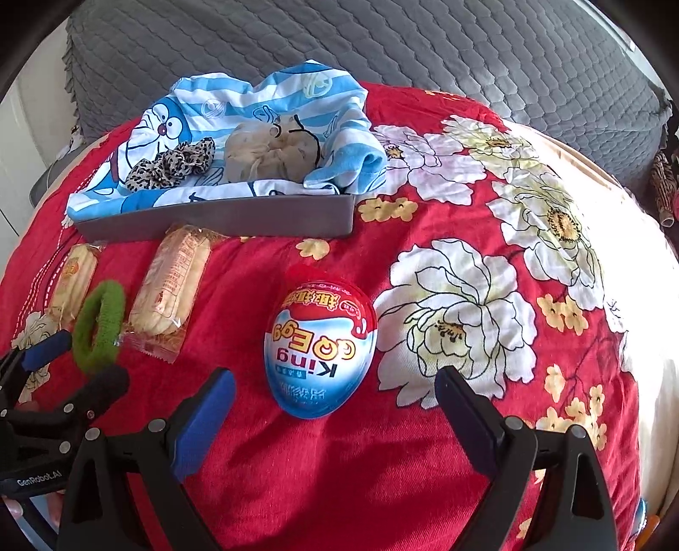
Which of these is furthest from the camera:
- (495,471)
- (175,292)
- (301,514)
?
(175,292)

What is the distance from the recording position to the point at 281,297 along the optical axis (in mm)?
135

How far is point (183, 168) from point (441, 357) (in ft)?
0.838

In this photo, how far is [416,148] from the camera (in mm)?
233

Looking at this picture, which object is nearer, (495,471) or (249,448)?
(495,471)

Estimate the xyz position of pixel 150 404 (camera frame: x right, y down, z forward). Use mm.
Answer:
(-113, 66, 117)

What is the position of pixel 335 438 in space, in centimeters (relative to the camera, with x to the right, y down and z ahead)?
(-0.1, 7.0, 11.5)

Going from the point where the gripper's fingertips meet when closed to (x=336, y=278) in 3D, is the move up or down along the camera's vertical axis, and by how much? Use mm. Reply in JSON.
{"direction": "up", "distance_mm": 46}

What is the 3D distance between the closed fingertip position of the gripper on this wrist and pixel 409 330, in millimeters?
42

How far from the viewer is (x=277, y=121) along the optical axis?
0.189 meters

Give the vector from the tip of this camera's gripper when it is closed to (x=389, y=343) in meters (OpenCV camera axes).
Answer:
(0.026, -0.011, 0.005)

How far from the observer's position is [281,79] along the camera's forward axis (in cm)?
23.2

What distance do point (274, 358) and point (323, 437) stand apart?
0.157ft

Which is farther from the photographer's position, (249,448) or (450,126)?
(450,126)

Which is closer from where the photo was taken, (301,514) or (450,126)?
(301,514)

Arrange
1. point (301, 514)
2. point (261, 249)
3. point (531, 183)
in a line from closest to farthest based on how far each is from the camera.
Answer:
point (301, 514), point (261, 249), point (531, 183)

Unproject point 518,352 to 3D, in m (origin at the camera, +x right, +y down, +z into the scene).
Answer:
(0.104, 0.032, 0.121)

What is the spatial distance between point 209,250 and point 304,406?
0.126 m

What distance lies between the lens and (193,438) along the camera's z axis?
0.068 metres

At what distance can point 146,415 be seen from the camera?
4.50 inches

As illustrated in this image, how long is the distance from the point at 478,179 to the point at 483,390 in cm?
19.3

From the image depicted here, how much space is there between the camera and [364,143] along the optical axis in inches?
5.17

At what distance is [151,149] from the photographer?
239 millimetres

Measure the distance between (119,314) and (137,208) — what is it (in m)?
0.094

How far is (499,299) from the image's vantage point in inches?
5.43

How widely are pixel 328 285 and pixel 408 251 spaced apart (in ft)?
0.215

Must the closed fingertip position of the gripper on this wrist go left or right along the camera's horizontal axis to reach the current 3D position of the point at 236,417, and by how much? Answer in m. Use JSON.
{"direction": "left", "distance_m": 0.053}
